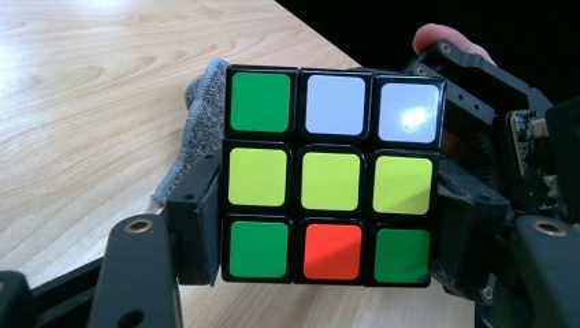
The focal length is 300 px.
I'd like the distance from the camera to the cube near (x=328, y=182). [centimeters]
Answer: Approximately 8.4 cm.
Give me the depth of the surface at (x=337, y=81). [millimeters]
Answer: The camera is 81 mm from the surface at (x=337, y=81).
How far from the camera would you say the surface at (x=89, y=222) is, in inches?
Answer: It's about 6.1 in away.
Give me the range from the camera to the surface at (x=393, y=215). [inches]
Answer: Maybe 3.2 in.
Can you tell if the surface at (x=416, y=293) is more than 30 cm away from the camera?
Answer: no
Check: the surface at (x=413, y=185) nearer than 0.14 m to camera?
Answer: yes
